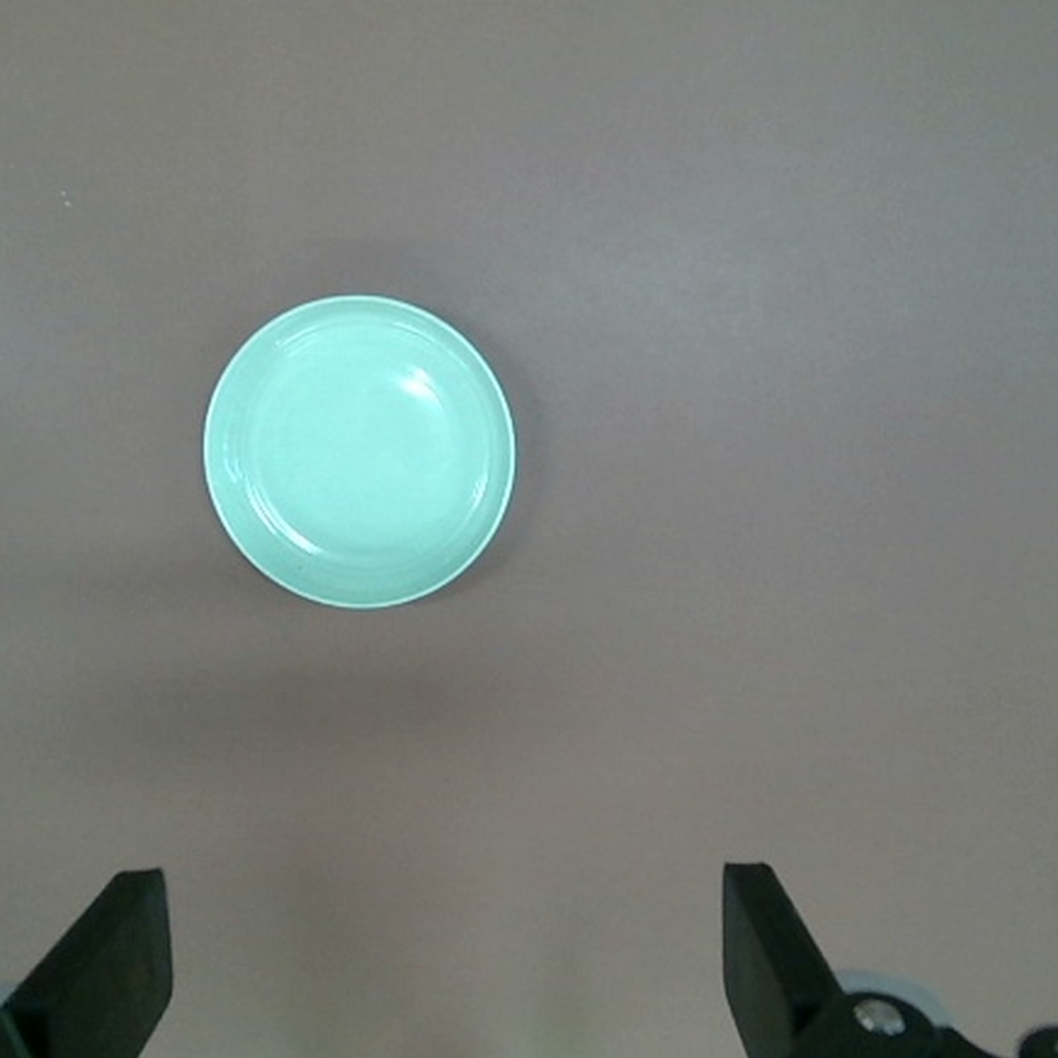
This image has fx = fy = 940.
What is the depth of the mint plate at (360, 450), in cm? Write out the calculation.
True size ≈ 20.0 cm
Edge pixels: (202, 452), (515, 452)
Size in pixels = 515 − 202 = 313 px
Depth = focal length × true size ÷ size in pixels = 940 × 20.0 ÷ 313 = 60.1 cm
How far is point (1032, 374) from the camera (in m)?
0.61
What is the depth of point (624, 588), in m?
0.63
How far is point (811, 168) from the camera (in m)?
0.59
